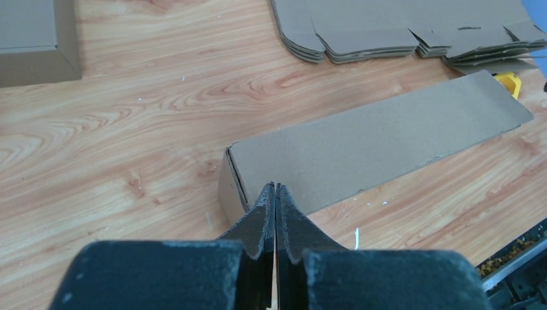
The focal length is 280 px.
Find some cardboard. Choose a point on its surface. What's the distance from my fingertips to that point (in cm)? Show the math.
Where the fingertips would meet: pixel (275, 190), depth ≈ 14.9 cm
Cardboard: pixel (333, 156), depth ≈ 19.2 cm
Ahead = object depth − fingertip depth = 19.2 − 14.9 = 4.3 cm
Right of the fingertips ≈ 3.9 cm
Down from the fingertips ≈ -1.8 cm
Straight-line distance = √(ahead² + right² + down²) = √(4.3² + 3.9² + (-1.8)²) = 6.1 cm
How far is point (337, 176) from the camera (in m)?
0.186
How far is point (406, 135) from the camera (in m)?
0.210
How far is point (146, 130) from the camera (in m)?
0.356
